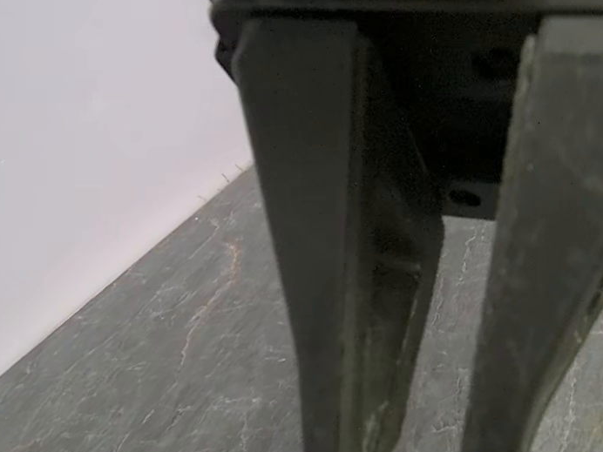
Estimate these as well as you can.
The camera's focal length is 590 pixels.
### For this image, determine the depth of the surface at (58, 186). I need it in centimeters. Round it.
It's 67 cm away.

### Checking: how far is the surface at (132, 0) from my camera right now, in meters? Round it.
0.74 m.

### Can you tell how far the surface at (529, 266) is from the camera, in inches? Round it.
Around 3 in.

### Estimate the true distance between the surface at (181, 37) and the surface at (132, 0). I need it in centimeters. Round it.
I'd say 7 cm.

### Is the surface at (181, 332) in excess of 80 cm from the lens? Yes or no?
No.

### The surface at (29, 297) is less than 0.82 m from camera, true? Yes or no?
Yes.

